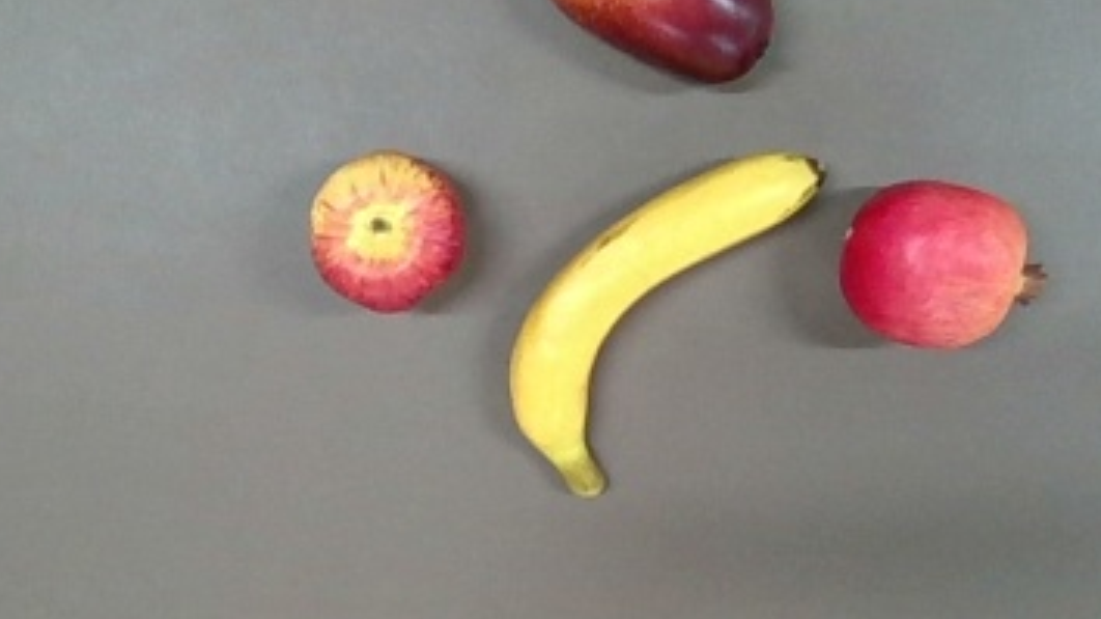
Would nudging the banana at (735,203) rightward in the camera's view give it more room from the apple at (390,228)?
yes

Is the list [the banana at (735,203), the apple at (390,228)] already sorted by image x from largest to smallest, with x growing rightward?
yes

